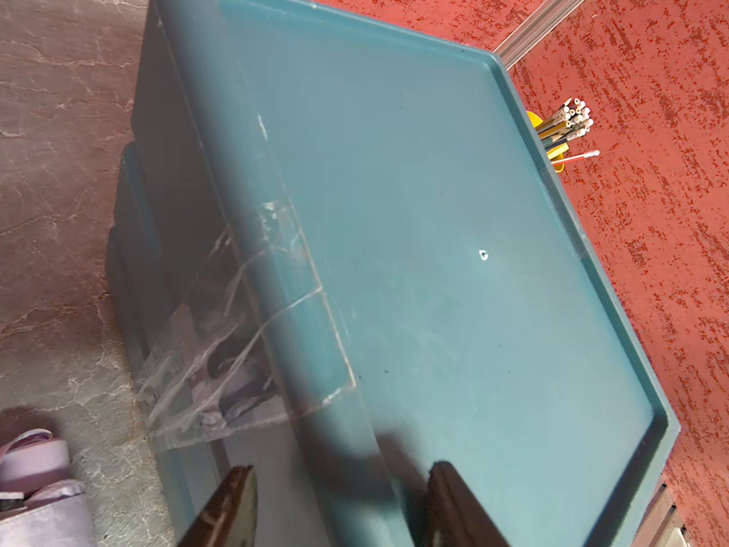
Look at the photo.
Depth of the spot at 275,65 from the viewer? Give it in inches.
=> The depth is 4.9in.
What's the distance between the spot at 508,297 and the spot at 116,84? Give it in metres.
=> My estimate is 0.355m.
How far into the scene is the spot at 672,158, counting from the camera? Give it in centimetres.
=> It's about 60.4cm away.
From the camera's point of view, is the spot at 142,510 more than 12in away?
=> No
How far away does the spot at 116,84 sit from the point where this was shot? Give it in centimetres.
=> Around 31.7cm.
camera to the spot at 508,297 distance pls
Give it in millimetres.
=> Roughly 158mm.
